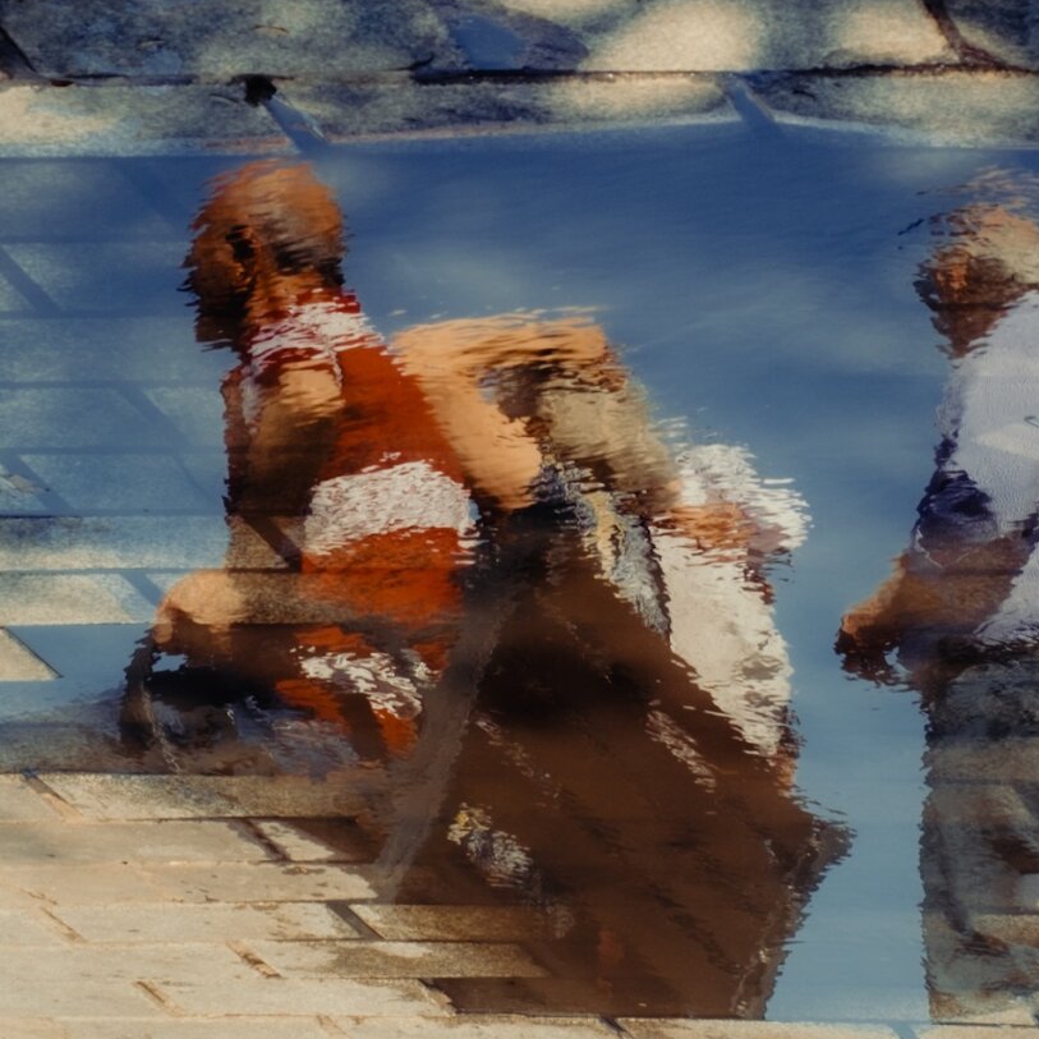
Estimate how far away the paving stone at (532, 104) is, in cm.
198.8
